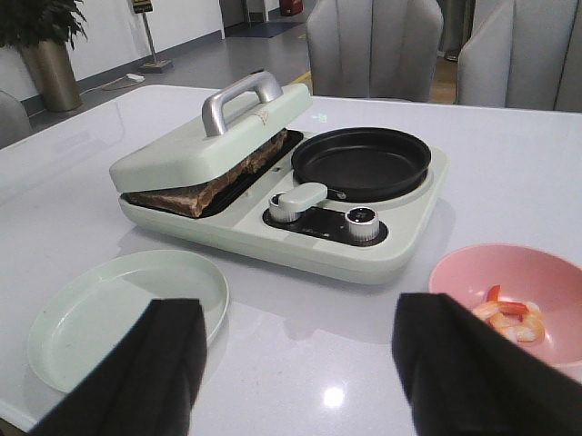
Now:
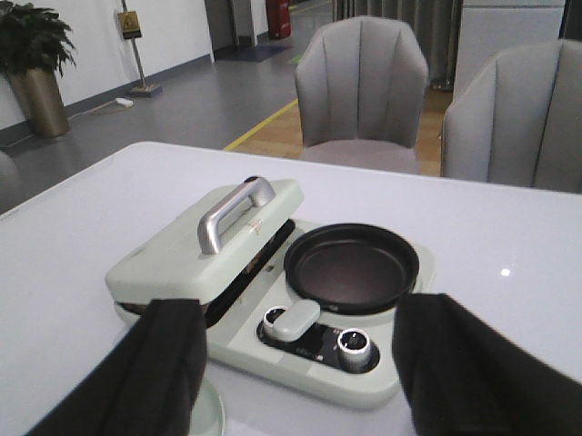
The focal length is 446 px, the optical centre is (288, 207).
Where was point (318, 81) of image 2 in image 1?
[330, 35]
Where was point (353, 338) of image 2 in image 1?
[360, 212]
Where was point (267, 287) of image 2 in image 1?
[274, 183]
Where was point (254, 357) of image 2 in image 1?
[259, 236]
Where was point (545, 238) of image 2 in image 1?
[563, 150]
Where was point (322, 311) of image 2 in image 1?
[330, 195]
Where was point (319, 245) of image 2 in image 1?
[328, 149]
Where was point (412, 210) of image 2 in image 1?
[425, 131]
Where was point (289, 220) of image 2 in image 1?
[297, 132]
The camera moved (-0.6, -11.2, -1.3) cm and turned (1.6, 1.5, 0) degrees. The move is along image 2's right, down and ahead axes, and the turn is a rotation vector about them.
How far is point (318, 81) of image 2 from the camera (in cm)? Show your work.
Same point in image 1: (330, 35)
Lens distortion: small
With the camera's turn undone = (330, 35) rotated by (-1.6, -1.5, 0) degrees = (318, 50)
Shift in y = 50 - 81 = -31 px
Pixels from centre = 50 - 207 = -157 px
Depth = (focal length · move down - pixels from centre · move ahead) / shift = (446 · (-11.2) - (-157) · (-1.3)) / (-31) = (-4995.2 - 204.1) / (-31) = -5199.3 / (-31) = 167.7 cm
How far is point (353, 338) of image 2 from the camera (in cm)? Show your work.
Same point in image 1: (360, 212)
Lens distortion: small
With the camera's turn undone = (360, 212) rotated by (-1.6, -1.5, 0) degrees = (348, 224)
Shift in y = 224 - 338 = -114 px
Pixels from centre = 224 - 207 = 17 px
Depth = (focal length · move down - pixels from centre · move ahead) / shift = (446 · (-11.2) - 17 · (-1.3)) / (-114) = (-4995.2 - (-22.1)) / (-114) = -4973.1 / (-114) = 43.6 cm
